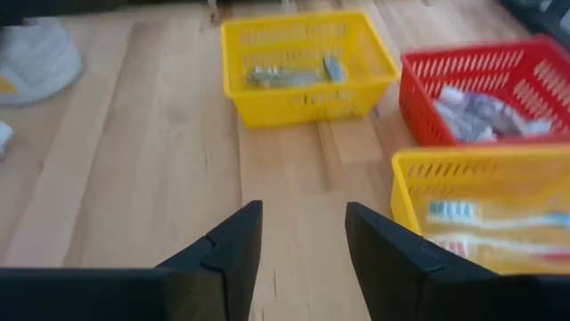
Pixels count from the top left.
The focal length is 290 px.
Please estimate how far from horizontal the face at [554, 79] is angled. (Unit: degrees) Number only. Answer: 79
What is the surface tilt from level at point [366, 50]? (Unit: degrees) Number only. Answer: 79
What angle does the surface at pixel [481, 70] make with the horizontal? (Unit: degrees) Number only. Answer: 78
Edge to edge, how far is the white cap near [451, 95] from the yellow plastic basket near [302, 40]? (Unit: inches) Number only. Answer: 2.5
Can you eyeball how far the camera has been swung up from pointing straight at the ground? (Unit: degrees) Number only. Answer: 34
